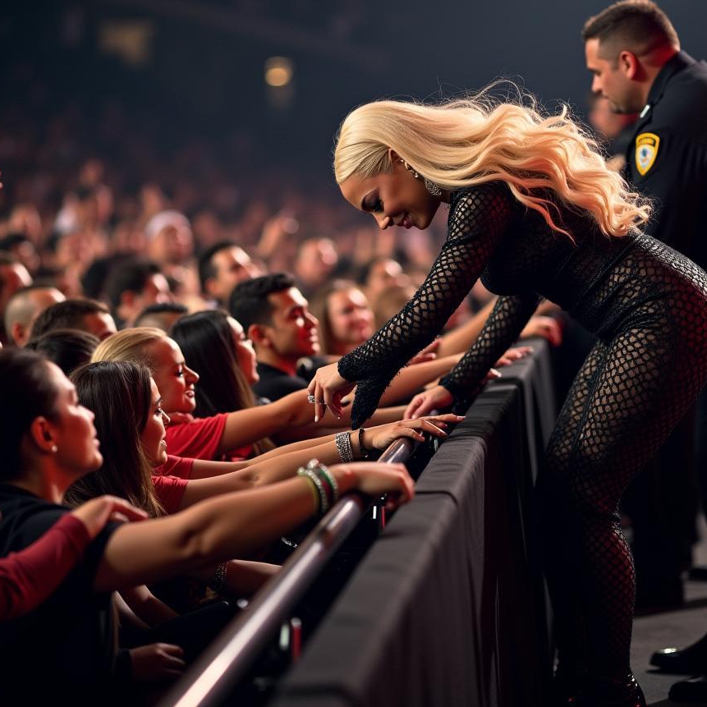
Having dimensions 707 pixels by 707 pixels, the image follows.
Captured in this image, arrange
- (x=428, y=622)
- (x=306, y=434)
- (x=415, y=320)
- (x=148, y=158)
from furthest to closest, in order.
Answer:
(x=148, y=158)
(x=306, y=434)
(x=415, y=320)
(x=428, y=622)

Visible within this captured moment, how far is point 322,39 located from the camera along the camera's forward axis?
55.9 ft

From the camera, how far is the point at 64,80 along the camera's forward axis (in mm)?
15501

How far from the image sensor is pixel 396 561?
4.98 ft

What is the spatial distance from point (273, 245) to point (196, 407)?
5.53m

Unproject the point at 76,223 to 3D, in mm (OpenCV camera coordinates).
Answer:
(-2484, -1165, 10226)

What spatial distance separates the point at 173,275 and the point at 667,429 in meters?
5.29

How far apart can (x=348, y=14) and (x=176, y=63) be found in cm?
274

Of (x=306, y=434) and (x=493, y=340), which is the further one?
(x=306, y=434)

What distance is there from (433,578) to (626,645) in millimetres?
1187

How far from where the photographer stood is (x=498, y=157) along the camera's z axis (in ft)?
8.40

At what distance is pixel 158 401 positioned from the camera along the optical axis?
8.35 feet

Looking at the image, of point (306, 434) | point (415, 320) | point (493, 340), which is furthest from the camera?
point (306, 434)

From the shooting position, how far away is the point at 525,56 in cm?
1538

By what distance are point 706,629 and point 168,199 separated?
39.3ft

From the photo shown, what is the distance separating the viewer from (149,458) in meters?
2.54

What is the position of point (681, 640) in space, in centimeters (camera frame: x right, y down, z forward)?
(106, 93, 368)

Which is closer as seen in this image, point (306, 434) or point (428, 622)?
point (428, 622)

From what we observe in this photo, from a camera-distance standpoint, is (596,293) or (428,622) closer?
(428,622)

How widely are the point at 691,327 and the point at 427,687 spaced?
131 cm

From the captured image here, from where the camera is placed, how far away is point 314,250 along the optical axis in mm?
7342

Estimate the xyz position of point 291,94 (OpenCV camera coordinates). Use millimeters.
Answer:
(-951, -3955, 17321)

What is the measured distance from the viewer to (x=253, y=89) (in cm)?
1721
